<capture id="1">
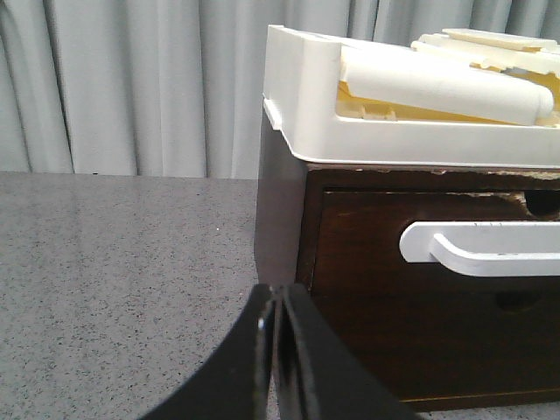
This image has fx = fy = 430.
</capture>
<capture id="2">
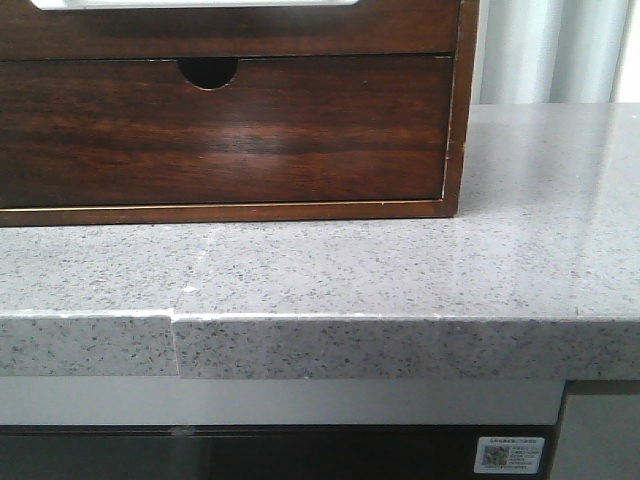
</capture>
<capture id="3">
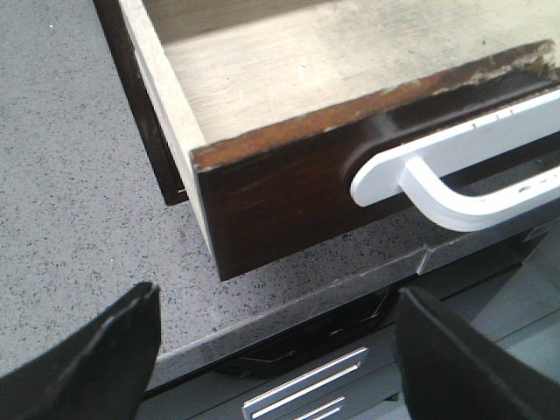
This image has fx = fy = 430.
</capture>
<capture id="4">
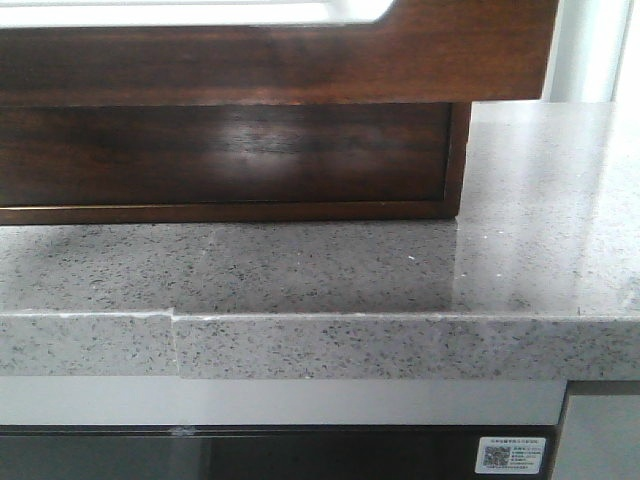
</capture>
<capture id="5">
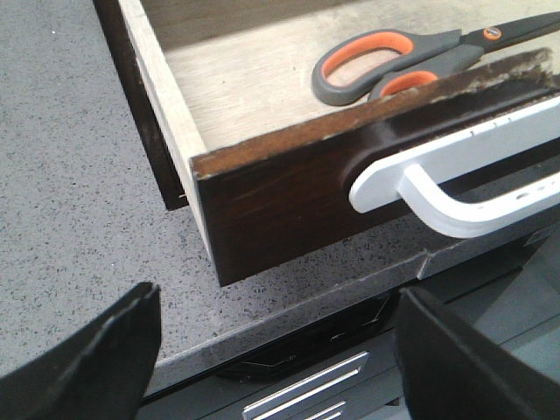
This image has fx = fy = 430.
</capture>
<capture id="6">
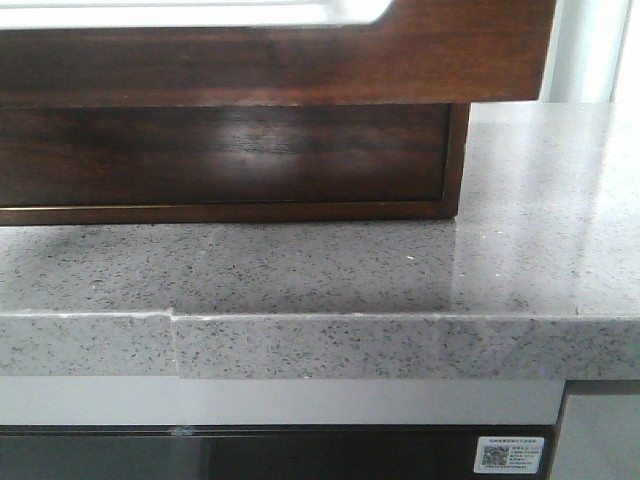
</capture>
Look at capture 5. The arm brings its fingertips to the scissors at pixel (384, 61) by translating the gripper 2.7 inches right, 2.1 inches up and 7.5 inches forward.
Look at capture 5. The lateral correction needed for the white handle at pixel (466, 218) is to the right.
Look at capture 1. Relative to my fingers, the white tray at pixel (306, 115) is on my right.
